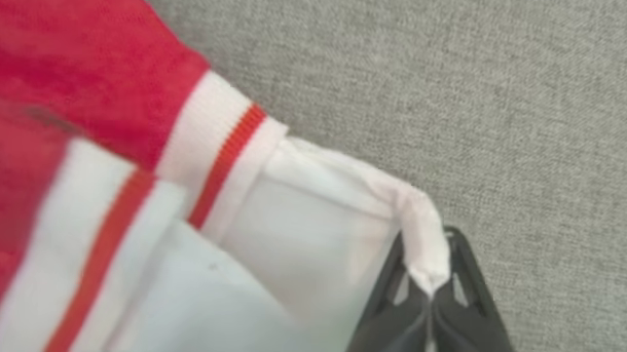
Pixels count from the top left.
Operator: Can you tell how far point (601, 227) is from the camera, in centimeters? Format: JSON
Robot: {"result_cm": 13.2}
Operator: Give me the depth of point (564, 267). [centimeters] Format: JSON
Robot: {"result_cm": 13.1}
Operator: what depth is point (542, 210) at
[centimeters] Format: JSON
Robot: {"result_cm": 13.1}
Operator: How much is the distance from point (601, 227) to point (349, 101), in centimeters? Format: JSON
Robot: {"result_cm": 8.0}
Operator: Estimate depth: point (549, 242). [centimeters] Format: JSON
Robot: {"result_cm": 13.1}
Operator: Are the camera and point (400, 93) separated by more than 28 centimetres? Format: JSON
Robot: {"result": false}
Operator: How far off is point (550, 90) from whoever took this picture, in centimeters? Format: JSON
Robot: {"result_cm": 13.2}
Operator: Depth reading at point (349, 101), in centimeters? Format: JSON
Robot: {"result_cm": 12.9}
